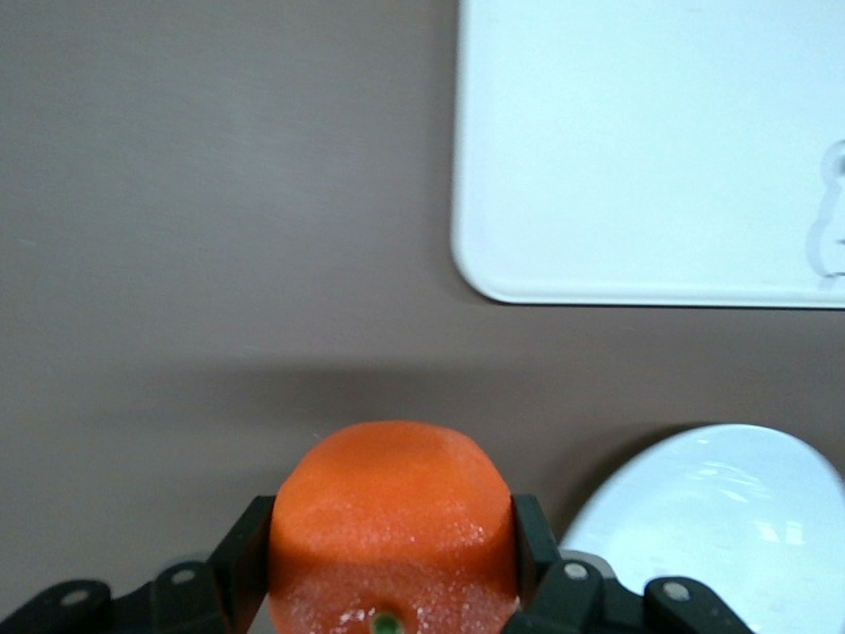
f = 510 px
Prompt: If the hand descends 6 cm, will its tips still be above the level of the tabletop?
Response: yes

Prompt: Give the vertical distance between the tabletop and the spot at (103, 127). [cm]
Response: 0.0 cm

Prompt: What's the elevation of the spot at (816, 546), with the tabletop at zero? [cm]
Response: 1.9 cm

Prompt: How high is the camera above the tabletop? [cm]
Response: 26.4 cm

